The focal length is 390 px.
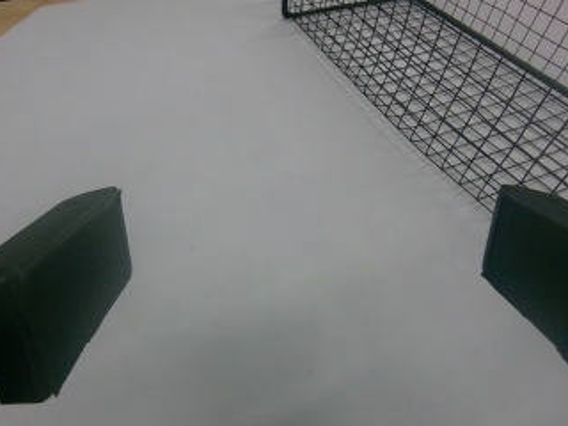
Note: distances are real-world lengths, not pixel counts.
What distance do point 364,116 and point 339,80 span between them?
0.047m

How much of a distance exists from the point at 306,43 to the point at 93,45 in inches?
6.96

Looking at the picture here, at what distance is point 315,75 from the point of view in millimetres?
299

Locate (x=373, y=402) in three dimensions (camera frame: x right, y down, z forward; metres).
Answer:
(0.034, 0.073, 0.148)

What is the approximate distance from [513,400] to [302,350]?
0.278 feet

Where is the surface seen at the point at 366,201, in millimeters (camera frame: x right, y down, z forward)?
(46, -6, 215)

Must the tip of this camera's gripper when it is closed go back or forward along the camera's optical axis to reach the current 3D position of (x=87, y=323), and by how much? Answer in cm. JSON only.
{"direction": "back", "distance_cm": 3.4}

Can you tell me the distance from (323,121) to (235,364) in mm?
169

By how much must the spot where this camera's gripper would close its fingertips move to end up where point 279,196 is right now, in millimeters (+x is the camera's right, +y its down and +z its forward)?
(-7, -5, 106)

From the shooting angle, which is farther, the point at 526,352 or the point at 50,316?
the point at 526,352

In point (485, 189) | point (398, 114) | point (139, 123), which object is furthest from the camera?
point (398, 114)

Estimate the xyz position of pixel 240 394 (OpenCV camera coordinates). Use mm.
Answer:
(-17, 70, 147)

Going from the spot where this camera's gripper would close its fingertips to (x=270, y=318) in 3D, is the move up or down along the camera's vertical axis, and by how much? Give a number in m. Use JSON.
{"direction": "down", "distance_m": 0.050}

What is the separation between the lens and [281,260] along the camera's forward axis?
0.187 metres

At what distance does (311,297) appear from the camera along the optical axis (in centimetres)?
17.5

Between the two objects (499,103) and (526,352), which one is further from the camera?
(499,103)

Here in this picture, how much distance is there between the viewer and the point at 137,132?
24.3 cm

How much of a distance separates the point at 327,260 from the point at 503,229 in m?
0.109

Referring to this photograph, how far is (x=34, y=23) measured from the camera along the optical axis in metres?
0.332

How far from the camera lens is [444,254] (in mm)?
195

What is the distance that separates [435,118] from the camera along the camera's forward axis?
270 mm

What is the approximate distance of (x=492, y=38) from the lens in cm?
34.7

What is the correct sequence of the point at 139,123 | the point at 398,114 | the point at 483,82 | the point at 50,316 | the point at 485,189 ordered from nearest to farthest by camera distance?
1. the point at 50,316
2. the point at 485,189
3. the point at 139,123
4. the point at 398,114
5. the point at 483,82

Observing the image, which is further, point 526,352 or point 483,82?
point 483,82

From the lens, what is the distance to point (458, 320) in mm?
172

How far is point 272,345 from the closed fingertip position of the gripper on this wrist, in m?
0.080

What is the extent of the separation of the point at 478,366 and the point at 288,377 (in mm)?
79
